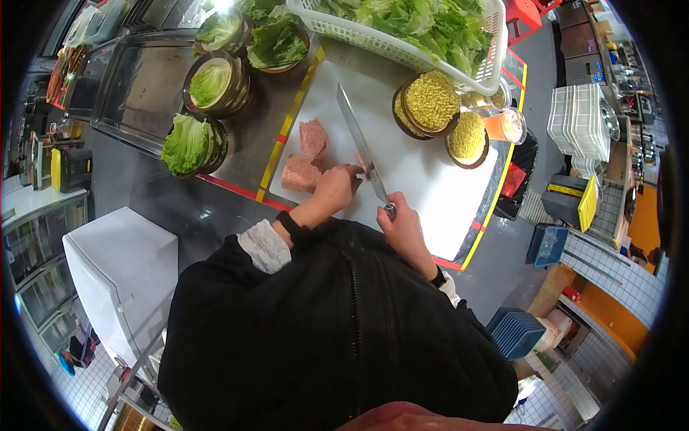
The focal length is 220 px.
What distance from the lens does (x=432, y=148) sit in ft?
1.636

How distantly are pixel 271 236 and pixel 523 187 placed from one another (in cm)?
105.5

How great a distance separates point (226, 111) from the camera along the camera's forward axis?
426 mm

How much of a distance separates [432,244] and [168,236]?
5.205 feet

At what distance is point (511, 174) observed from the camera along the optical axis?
33.22 inches

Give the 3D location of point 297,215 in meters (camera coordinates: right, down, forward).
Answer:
(-0.071, 0.021, 0.379)

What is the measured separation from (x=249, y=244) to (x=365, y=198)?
0.283 meters

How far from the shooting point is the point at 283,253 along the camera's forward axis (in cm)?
34.9

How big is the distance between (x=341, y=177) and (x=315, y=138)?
9.7 centimetres

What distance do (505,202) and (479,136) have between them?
2.079ft

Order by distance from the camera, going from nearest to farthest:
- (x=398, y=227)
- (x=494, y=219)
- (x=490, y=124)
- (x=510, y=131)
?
(x=398, y=227) → (x=510, y=131) → (x=490, y=124) → (x=494, y=219)

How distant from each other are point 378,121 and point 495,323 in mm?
2315

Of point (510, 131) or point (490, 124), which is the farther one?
point (490, 124)

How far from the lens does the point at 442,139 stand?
1.625ft

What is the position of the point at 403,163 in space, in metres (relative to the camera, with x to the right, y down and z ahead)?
(0.155, -0.095, 0.513)

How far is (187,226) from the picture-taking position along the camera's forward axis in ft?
4.085

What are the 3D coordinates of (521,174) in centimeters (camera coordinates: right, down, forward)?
(87.4, -13.7, 77.9)

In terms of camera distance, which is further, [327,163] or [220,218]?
[220,218]

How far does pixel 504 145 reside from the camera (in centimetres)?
51.8

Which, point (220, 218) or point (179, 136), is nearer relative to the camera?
point (179, 136)

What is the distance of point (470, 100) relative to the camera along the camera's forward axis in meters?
0.467

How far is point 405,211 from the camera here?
0.365 meters

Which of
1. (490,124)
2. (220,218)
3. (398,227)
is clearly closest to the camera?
(398,227)
